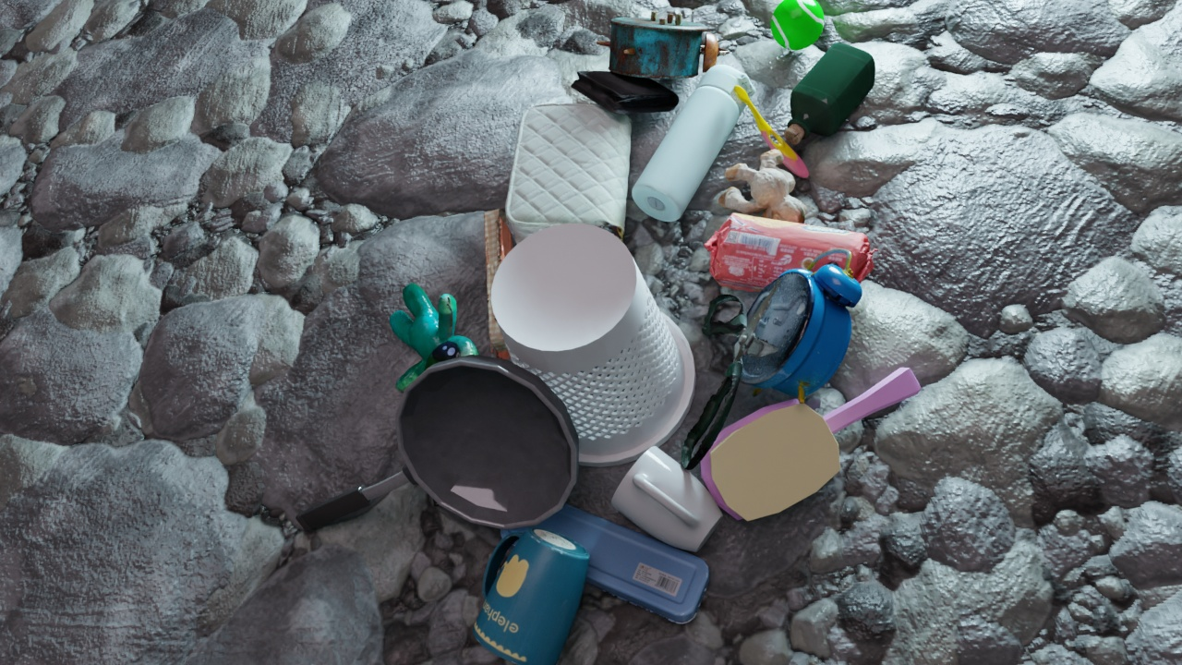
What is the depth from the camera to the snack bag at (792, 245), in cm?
90.1
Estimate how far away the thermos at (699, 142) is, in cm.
101.0
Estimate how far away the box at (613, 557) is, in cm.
82.1
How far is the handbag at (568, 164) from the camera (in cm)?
101.7
